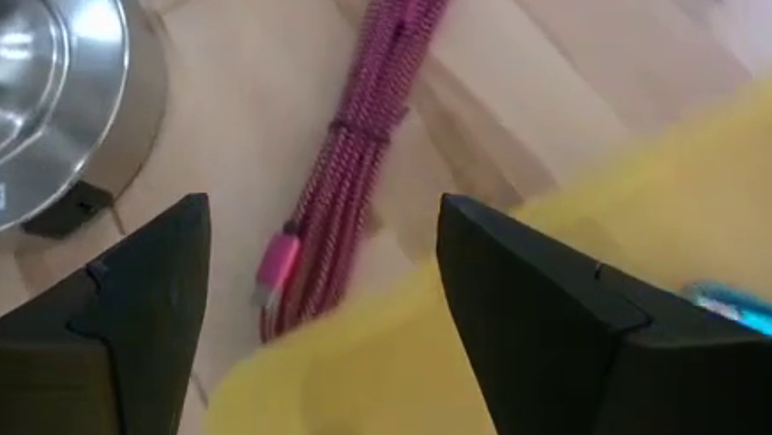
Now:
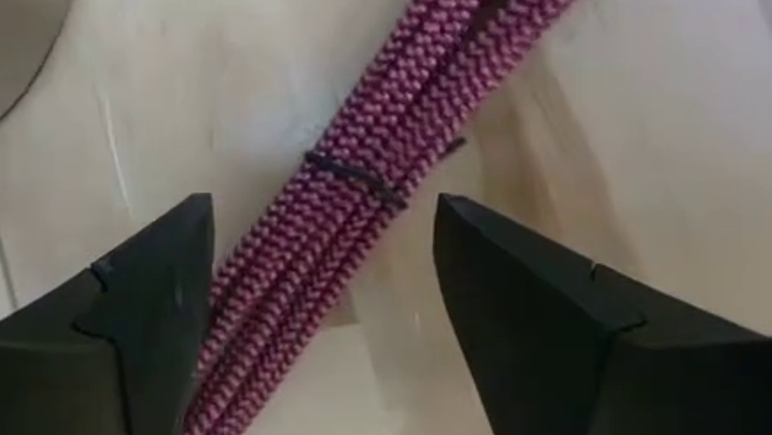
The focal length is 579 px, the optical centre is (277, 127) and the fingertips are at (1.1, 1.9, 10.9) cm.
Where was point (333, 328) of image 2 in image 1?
[370, 233]
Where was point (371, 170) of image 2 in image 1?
[365, 125]
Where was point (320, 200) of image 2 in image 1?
[344, 146]
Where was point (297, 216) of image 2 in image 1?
[335, 157]
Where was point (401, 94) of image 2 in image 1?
[369, 82]
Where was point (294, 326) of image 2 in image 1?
[346, 237]
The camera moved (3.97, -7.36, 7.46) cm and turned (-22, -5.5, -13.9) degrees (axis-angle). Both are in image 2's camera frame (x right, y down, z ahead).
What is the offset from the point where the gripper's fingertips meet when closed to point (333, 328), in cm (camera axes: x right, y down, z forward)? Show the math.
In image 1: (370, 233)
Lens distortion: small
Without the rotation = (370, 233) rotated by (22, 5.5, 13.9) degrees = (426, 37)
Shift in y = 37 - 328 = -291 px
Pixels from centre = 37 - 127 = -90 px
Depth = (focal length * move down - pixels from centre * move ahead) / shift = (579 * (-7.36) - (-90) * 7.46) / (-291) = (-4261.44 - (-671.4)) / (-291) = -3590.04 / (-291) = 12.3 cm
Right of the camera = (x - centre x) * depth / focal length = (333 - 277) * 12.3 / 579 = 1.2 cm
Down from the camera = (y - centre y) * depth / focal length = (328 - 127) * 12.3 / 579 = 4.3 cm
Offset = (right, down, depth) - fingertips = (1.2, 4.3, 12.3) - (1.1, 1.9, 10.9) = (0.1, 2.4, 1.4) cm
Between the fingers? no
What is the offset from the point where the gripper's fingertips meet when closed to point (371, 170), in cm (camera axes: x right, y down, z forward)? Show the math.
In image 1: (365, 125)
Lens distortion: small
Without the rotation = (365, 125) rotated by (22, 5.5, 13.9) degrees = (458, -78)
Shift in y = -78 - 170 = -248 px
Pixels from centre = -78 - 127 = -205 px
Depth = (focal length * move down - pixels from centre * move ahead) / shift = (579 * (-7.36) - (-205) * 7.46) / (-248) = (-4261.44 - (-1529.3)) / (-248) = -2732.14 / (-248) = 11.0 cm
Right of the camera = (x - centre x) * depth / focal length = (371 - 277) * 11.0 / 579 = 1.8 cm
Down from the camera = (y - centre y) * depth / focal length = (170 - 127) * 11.0 / 579 = 0.8 cm
Offset = (right, down, depth) - fingertips = (1.8, 0.8, 11.0) - (1.1, 1.9, 10.9) = (0.7, -1.1, 0.1) cm
Between the fingers? yes
